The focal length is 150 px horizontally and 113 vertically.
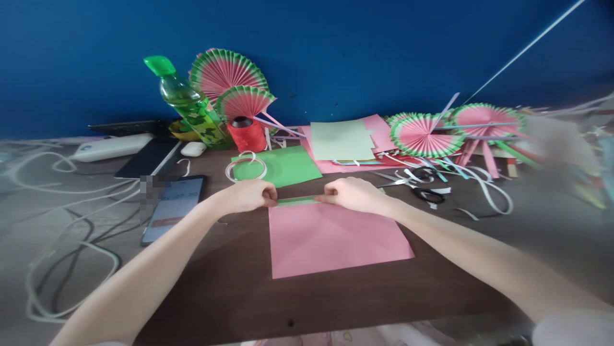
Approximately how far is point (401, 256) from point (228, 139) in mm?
443

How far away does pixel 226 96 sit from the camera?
0.30 m

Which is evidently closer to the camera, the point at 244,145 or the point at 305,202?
the point at 305,202

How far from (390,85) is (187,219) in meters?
0.57

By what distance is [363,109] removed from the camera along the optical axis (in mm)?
411

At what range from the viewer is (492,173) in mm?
317

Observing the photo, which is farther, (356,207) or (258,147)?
(258,147)

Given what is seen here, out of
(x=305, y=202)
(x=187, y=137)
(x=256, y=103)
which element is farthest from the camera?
(x=187, y=137)

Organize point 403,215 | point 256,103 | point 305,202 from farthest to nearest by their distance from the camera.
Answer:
point 256,103, point 305,202, point 403,215

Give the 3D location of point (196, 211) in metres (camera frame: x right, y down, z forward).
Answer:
(-0.126, 0.058, 0.184)

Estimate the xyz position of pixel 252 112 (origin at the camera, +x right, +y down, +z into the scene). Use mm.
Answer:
(-107, -178, 333)

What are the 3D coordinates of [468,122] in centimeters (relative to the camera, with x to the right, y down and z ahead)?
(38.3, -15.9, 35.0)

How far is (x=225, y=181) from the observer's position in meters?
0.32

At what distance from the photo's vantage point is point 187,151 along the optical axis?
34.8 cm

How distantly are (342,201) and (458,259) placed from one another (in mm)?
170

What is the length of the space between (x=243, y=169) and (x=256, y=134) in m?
0.10

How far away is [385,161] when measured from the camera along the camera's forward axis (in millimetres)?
340

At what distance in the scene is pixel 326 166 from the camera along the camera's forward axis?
334 millimetres

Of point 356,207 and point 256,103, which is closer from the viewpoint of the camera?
point 356,207

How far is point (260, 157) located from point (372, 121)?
31.6 cm

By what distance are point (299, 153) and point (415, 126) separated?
0.924ft

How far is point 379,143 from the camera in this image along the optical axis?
36.3 centimetres

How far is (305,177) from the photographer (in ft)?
1.05
